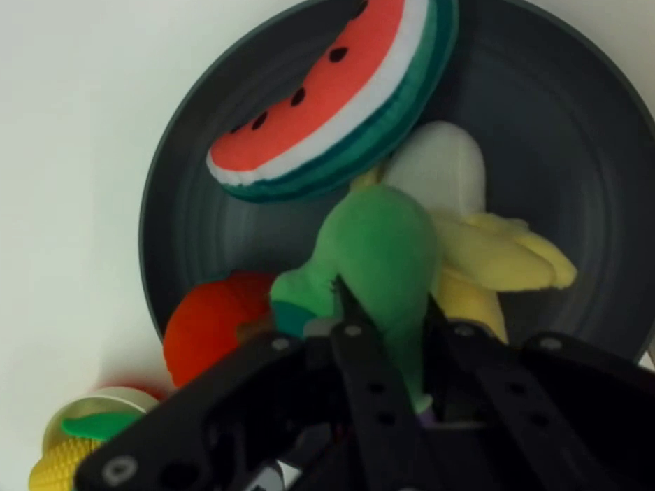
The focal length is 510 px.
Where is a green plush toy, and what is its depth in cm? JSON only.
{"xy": [378, 251], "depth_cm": 15.4}
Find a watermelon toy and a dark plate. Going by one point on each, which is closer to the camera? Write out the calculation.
Watermelon toy: at (319, 138), depth ≈ 20.6 cm
Dark plate: at (536, 92), depth ≈ 24.1 cm
Depths: 20.6 < 24.1
Closer to the camera: watermelon toy
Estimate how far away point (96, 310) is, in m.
0.31
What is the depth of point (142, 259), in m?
0.26
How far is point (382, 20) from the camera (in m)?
0.19
